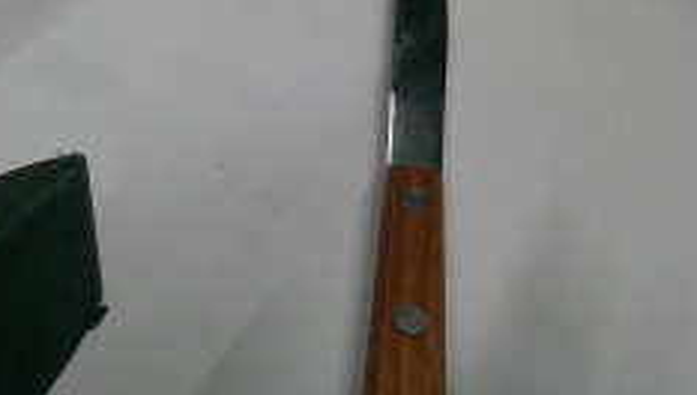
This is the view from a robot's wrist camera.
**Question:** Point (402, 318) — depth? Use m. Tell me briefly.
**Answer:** I'd estimate 0.124 m.

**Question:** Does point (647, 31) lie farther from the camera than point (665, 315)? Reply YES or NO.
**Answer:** YES

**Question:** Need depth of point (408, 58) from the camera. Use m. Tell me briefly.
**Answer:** The camera is 0.170 m from point (408, 58).

